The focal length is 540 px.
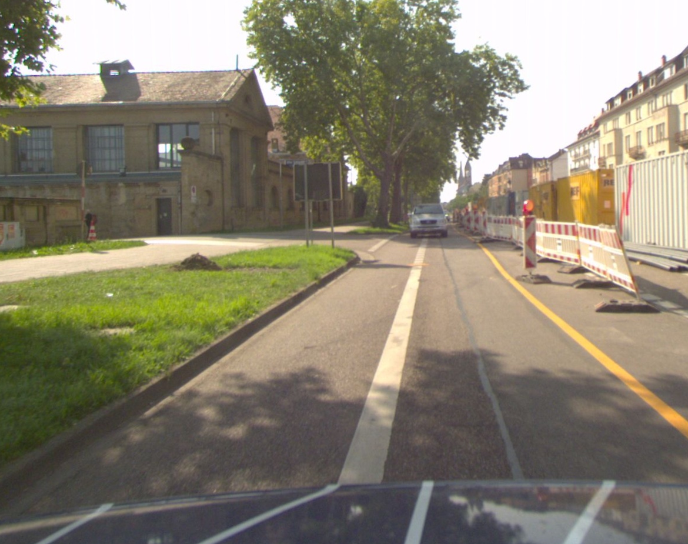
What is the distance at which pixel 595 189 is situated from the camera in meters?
18.1

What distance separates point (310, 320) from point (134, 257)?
33.0ft

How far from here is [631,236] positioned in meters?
14.8

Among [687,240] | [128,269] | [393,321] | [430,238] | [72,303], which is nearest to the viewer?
[393,321]

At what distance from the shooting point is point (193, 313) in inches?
332

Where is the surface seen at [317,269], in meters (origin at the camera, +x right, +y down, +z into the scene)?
(-0.54, -0.10, 13.42)

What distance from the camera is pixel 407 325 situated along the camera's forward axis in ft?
25.5

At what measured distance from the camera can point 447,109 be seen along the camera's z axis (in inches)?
1760

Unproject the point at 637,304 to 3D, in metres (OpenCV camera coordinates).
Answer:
(4.15, 0.48, 7.08)

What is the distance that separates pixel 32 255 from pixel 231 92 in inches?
825

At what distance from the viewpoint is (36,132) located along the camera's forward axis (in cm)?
3595

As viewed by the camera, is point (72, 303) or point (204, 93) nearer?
point (72, 303)

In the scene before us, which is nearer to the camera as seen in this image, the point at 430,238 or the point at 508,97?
the point at 430,238

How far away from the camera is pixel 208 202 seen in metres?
32.7

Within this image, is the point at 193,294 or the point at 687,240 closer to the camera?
the point at 193,294

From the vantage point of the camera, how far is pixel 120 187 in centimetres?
3076

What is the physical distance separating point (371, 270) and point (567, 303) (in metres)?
6.77

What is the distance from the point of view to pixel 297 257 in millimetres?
15815

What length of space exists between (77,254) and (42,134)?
23.0 m

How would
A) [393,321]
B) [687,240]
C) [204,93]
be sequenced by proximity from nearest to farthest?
[393,321] < [687,240] < [204,93]

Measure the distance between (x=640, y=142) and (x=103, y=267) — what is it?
6867cm

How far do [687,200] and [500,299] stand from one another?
5.85m

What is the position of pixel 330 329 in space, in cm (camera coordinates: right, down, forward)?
(-13, 78, 779)
